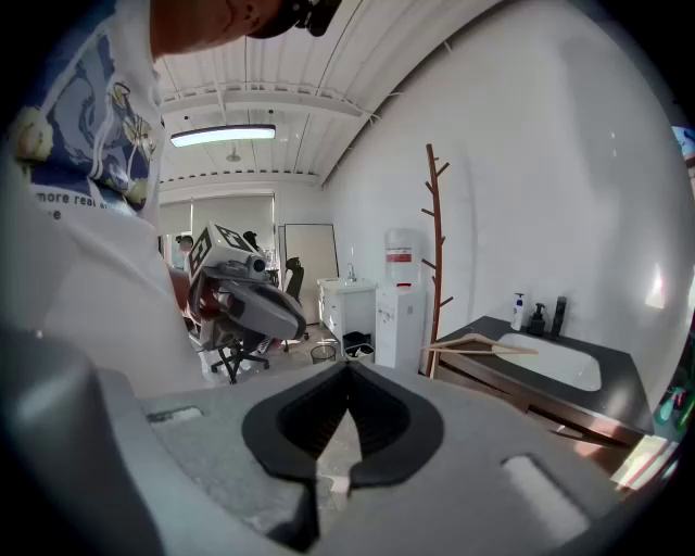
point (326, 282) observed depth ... 223 centimeters
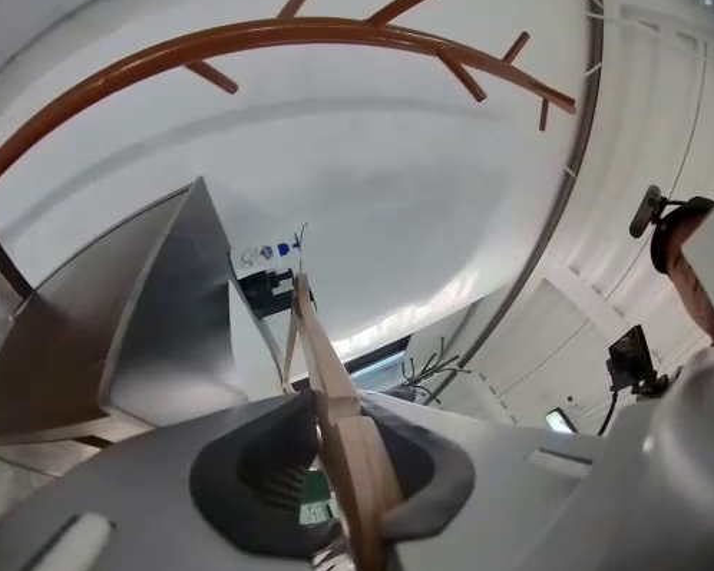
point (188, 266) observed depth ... 21 centimeters
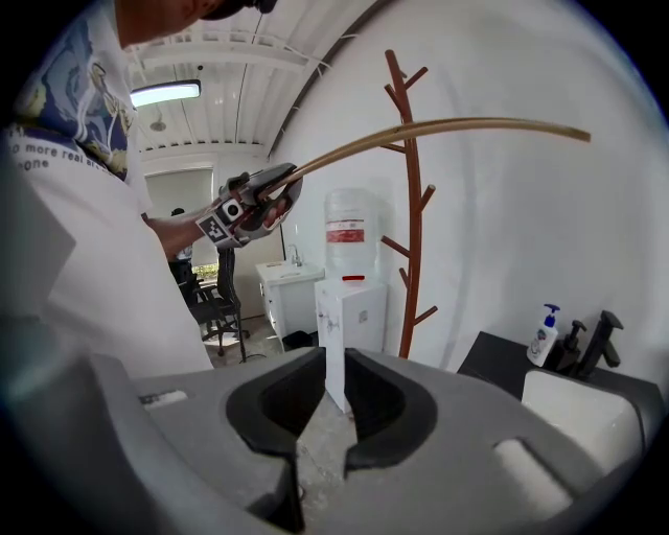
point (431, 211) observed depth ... 54 centimeters
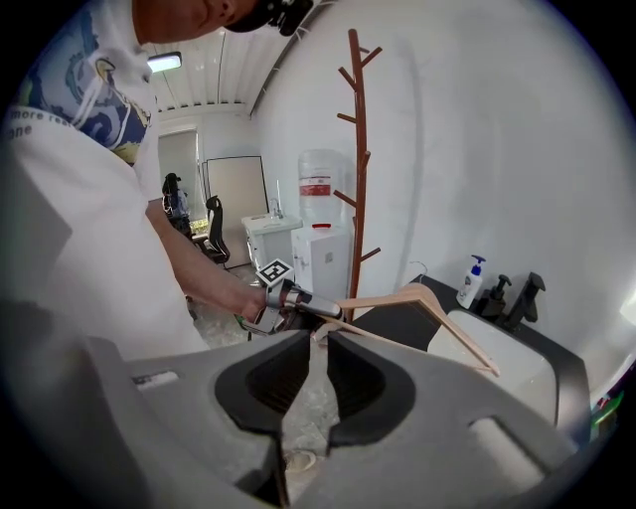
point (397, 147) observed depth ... 52 centimeters
